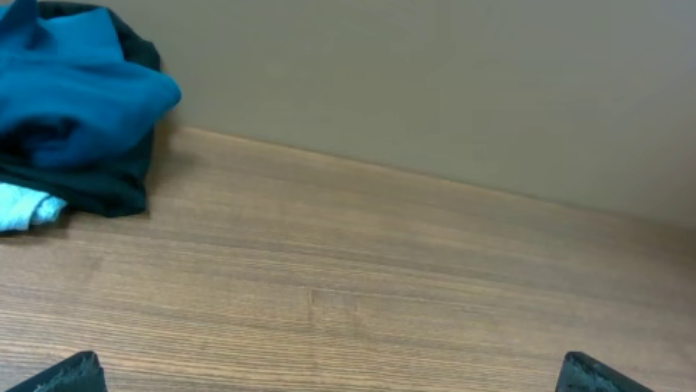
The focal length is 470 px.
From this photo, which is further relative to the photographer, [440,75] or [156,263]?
[440,75]

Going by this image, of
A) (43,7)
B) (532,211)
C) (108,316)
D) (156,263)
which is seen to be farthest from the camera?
(532,211)

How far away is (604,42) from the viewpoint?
591 millimetres

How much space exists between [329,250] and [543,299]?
22.4 cm

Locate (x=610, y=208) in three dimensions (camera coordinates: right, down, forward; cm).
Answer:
(40.9, 2.0, 73.8)

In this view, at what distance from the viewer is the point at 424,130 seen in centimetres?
63.1

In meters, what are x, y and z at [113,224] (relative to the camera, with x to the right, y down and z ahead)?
(-0.196, 0.024, 0.384)

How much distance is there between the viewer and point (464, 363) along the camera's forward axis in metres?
0.359

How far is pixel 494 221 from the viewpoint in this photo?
1.971 feet

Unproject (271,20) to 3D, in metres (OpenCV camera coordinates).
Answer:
(-0.088, -0.199, 0.536)

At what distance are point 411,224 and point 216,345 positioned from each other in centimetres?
28.2

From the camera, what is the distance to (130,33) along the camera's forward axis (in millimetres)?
506

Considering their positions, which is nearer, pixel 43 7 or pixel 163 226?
pixel 163 226

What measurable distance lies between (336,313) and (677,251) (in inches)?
23.22

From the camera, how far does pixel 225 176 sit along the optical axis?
507 mm

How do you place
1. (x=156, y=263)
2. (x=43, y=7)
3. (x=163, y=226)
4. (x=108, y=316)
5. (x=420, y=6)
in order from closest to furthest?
(x=108, y=316), (x=156, y=263), (x=163, y=226), (x=43, y=7), (x=420, y=6)

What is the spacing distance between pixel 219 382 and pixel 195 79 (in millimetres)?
392

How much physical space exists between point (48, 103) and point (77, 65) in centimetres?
6.9

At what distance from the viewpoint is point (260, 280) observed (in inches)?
14.83

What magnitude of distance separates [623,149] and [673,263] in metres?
0.172

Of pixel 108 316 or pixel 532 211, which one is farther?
pixel 532 211

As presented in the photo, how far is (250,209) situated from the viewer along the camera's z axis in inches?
18.22

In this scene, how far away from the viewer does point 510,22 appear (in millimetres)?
565
